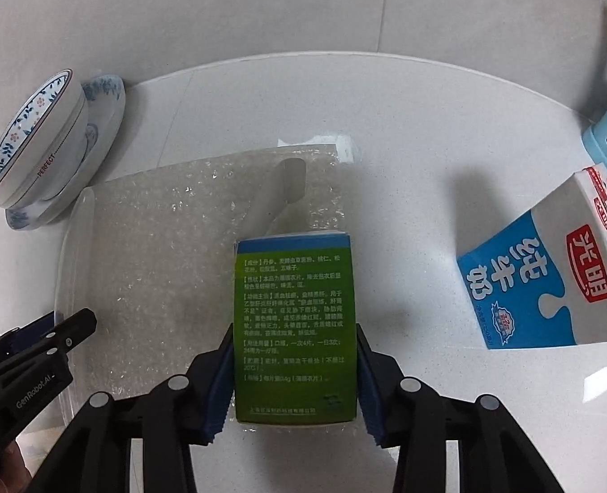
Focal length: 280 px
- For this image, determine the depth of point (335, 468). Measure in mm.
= 123
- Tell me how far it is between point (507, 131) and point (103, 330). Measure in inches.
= 15.1
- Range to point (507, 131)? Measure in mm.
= 193
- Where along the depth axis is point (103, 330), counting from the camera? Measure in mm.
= 156
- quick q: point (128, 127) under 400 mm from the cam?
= yes
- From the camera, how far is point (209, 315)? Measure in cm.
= 15.6
